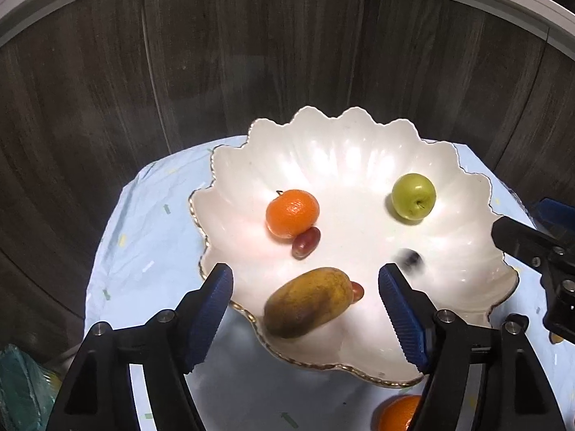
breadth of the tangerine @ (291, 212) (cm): 4.7
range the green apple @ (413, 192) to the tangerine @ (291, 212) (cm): 12.0
